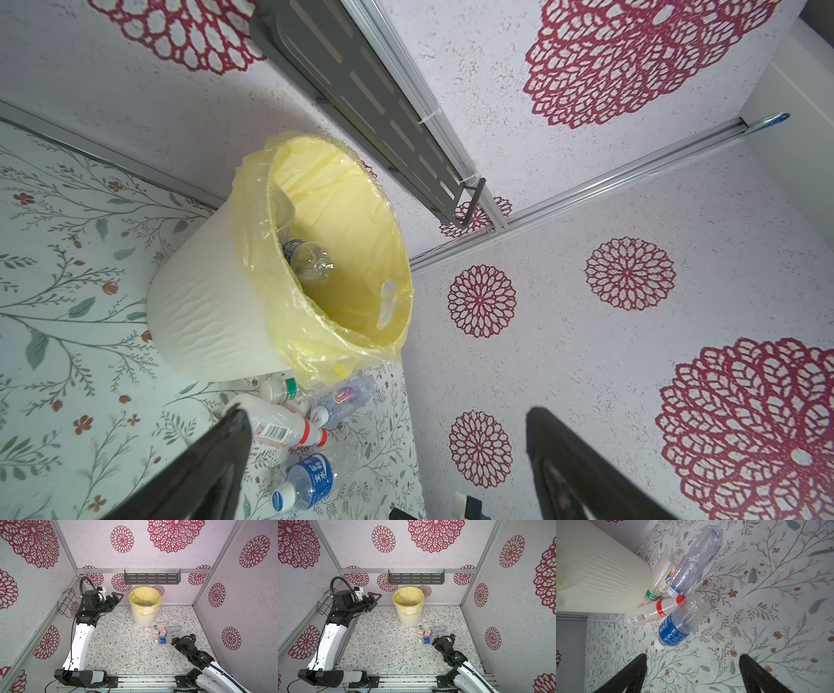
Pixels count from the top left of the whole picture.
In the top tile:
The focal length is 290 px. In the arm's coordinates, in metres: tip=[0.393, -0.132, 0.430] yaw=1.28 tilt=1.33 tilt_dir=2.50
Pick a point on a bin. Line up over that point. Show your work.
Bin: pixel (212, 298)
Where the gripper would land: (37, 484)
Error right in the picture ~ 0.021 m
Error up in the picture ~ 0.148 m
Picture right, in the arm's axes = (cos(yaw), sin(yaw)) = (cos(1.28), sin(1.28)) = (0.287, 0.958)
Picture up, in the arm's axes = (-sin(yaw), cos(yaw)) = (-0.958, 0.287)
Move = error right * picture right + error up * picture up = 0.021 * (0.287, 0.958) + 0.148 * (-0.958, 0.287) = (-0.136, 0.063) m
Goal = tip + move = (0.393, -0.132) + (-0.136, 0.063) = (0.257, -0.069) m
Distance to move = sqrt((-0.136)**2 + 0.063**2) = 0.150 m
Lined up already (within 0.02 m)? 0.150 >= 0.02, so no
